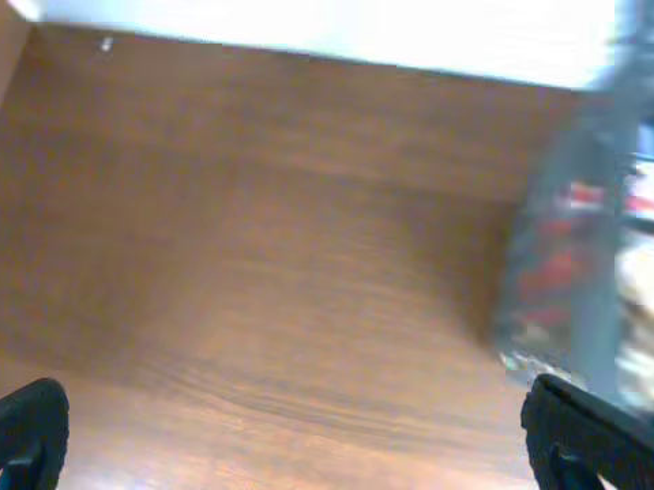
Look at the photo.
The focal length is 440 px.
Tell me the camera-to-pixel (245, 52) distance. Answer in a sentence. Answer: Looking through the camera, pixel (245, 52) is about 55.5 centimeters away.
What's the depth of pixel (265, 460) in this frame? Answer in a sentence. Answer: The camera sees pixel (265, 460) at a depth of 44.1 centimeters.
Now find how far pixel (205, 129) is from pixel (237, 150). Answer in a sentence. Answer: From pixel (237, 150) to pixel (205, 129) it is 5.0 centimeters.
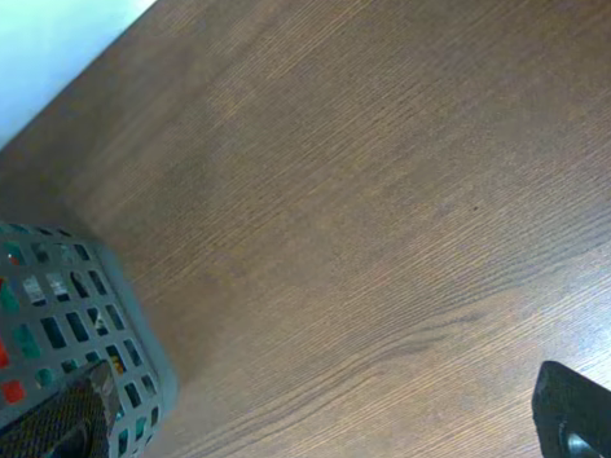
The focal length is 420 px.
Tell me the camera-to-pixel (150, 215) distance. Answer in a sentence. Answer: Looking through the camera, pixel (150, 215) is about 43.3 centimeters away.
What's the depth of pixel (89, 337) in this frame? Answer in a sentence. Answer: The camera sees pixel (89, 337) at a depth of 35.3 centimeters.
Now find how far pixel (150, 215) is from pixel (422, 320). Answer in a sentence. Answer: From pixel (422, 320) to pixel (150, 215) it is 28.3 centimeters.
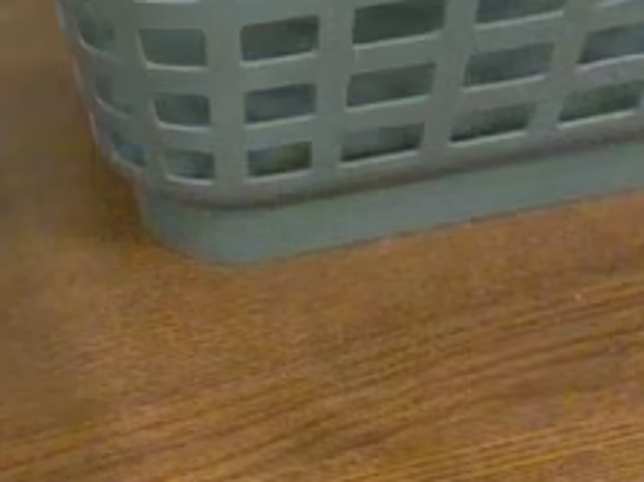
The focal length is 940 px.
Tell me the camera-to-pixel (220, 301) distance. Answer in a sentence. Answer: Looking through the camera, pixel (220, 301) is about 33.7 centimeters away.
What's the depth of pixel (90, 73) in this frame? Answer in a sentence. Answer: The camera sees pixel (90, 73) at a depth of 29.6 centimeters.
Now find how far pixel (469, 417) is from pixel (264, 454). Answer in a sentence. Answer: From pixel (264, 454) to pixel (469, 417) it is 6.4 centimeters.
